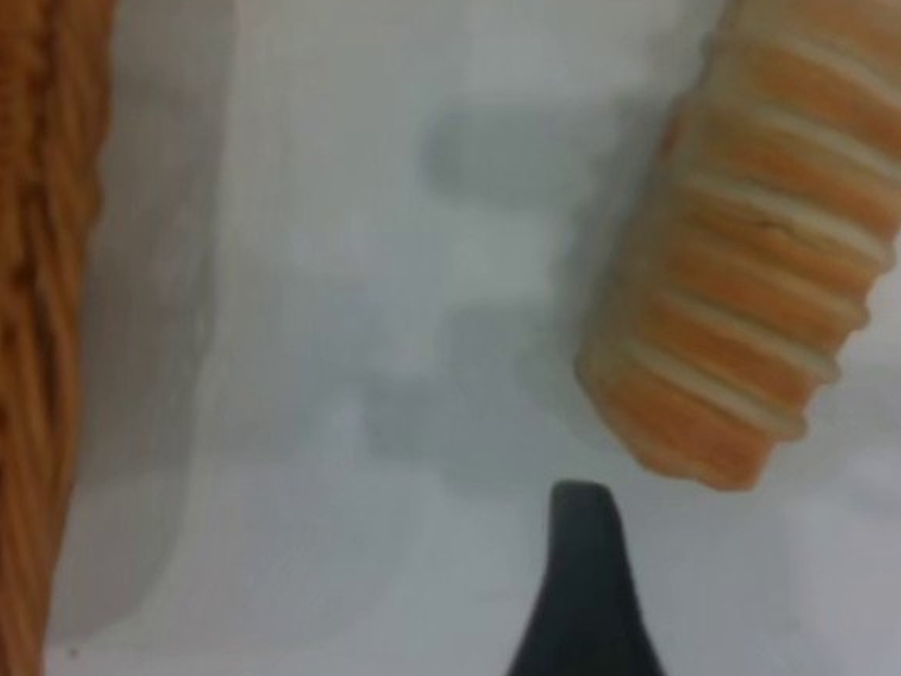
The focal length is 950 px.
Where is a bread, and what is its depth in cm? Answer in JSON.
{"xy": [773, 231], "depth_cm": 22.3}
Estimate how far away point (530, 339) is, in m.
0.266
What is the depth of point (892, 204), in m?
0.229
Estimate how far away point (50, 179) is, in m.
0.172
